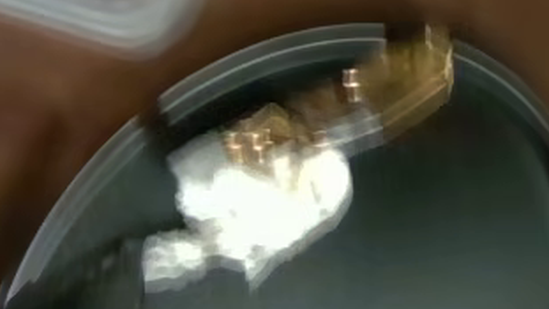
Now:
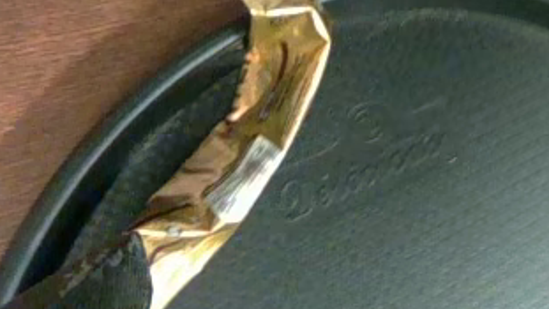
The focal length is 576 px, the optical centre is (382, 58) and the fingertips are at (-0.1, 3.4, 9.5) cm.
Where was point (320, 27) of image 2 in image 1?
[446, 72]
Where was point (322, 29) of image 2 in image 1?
[446, 73]
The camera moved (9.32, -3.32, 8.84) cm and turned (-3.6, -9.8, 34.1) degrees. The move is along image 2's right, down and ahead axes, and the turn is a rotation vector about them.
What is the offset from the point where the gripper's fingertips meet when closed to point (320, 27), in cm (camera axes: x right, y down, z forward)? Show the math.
Same point in image 1: (446, 72)
Lens distortion: small
Without the rotation = (446, 72) rotated by (3.6, 9.8, -34.1) degrees = (529, -31)
Parallax in x = 529 − 320 = 209 px
Pixels from centre = 529 − 382 = 147 px
Depth = (focal length × move right − pixels from centre × move ahead) / parallax = (576 × 9.32 − 147 × 8.84) / 209 = (5368.32 − 1299.48) / 209 = 4068.84 / 209 = 19.5 cm
Right of the camera = (x − centre x) × depth / focal length = (320 − 382) × 19.5 / 576 = -2.1 cm
Down from the camera = (y − centre y) × depth / focal length = (27 − 58) × 19.5 / 576 = -1.0 cm
Offset = (right, down, depth) − fingertips = (-2.1, -1.0, 19.5) − (-0.1, 3.4, 9.5) = (-2.0, -4.4, 10.0) cm
Between the fingers? no
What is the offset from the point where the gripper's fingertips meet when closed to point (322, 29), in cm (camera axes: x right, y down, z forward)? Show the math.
Same point in image 1: (446, 73)
Lens distortion: small
Without the rotation = (446, 73) rotated by (3.6, 9.8, -34.1) degrees = (530, -30)
Parallax in x = 530 − 322 = 208 px
Pixels from centre = 530 − 382 = 148 px
Depth = (focal length × move right − pixels from centre × move ahead) / parallax = (576 × 9.32 − 148 × 8.84) / 208 = (5368.32 − 1308.32) / 208 = 4060 / 208 = 19.5 cm
Right of the camera = (x − centre x) × depth / focal length = (322 − 382) × 19.5 / 576 = -2.0 cm
Down from the camera = (y − centre y) × depth / focal length = (29 − 58) × 19.5 / 576 = -1.0 cm
Offset = (right, down, depth) − fingertips = (-2.0, -1.0, 19.5) − (-0.1, 3.4, 9.5) = (-1.9, -4.4, 10.0) cm
Between the fingers? no
